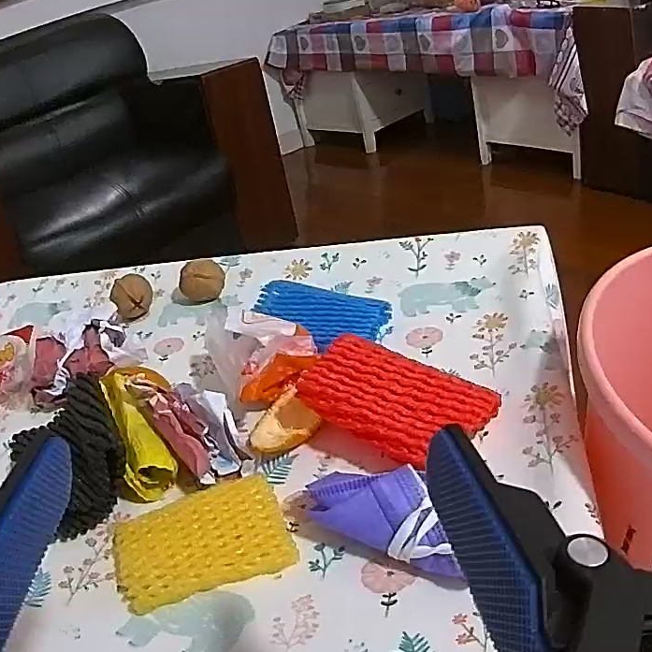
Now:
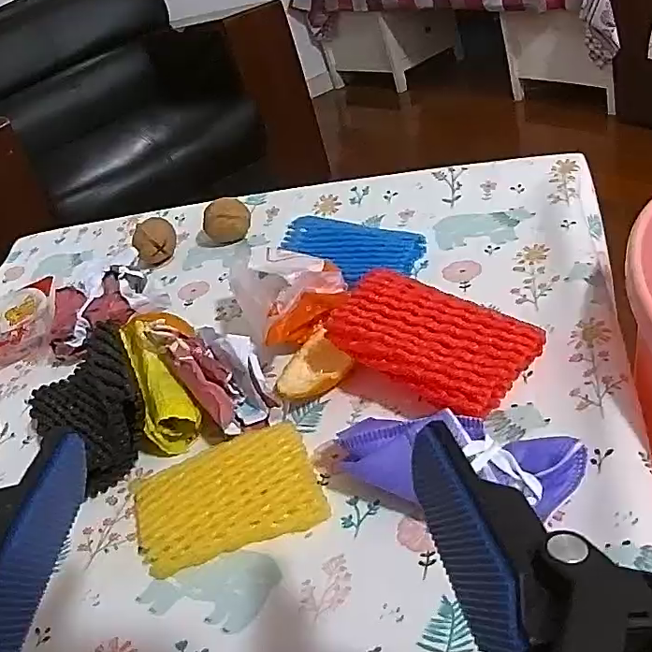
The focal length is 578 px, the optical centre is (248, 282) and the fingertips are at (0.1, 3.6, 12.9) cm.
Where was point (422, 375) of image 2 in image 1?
[385, 433]
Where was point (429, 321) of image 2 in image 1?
[393, 384]
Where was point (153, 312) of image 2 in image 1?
[133, 366]
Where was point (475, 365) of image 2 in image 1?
[434, 425]
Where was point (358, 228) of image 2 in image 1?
[328, 294]
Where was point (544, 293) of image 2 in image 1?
[501, 359]
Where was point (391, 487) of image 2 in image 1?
[356, 534]
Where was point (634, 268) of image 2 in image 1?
[586, 336]
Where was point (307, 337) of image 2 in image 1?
[278, 395]
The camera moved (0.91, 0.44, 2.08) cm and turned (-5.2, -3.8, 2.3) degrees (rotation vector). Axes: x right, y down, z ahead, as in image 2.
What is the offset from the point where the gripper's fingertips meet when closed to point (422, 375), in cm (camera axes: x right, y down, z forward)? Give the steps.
Match in image 1: (385, 433)
Lens distortion: small
Corrected for the turn = (385, 433) rotated by (5.2, 3.8, -2.3) degrees = (428, 374)
Shift in x = 428 − 422 = 6 px, too small to triangulate
Depth ≈ 23.7 cm
Right of the camera ≈ 7.4 cm
Down from the camera ≈ 4.0 cm
Offset = (right, down, depth) − fingertips = (7.4, 4.0, 23.7) − (0.1, 3.6, 12.9) = (7.3, 0.4, 10.8) cm
Is that point where the fingertips would close? no
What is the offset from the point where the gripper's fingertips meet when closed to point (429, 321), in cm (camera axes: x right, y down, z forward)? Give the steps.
Match in image 1: (393, 384)
Lens distortion: small
Corrected for the turn = (393, 384) rotated by (5.2, 3.8, -2.3) degrees = (436, 325)
Shift in x = 436 − 429 = 7 px, too small to triangulate
Depth ≈ 25.8 cm
Right of the camera ≈ 8.4 cm
Down from the camera ≈ 1.8 cm
Offset = (right, down, depth) − fingertips = (8.4, 1.8, 25.8) − (0.1, 3.6, 12.9) = (8.3, -1.8, 12.9) cm
Is that point where the fingertips would close? no
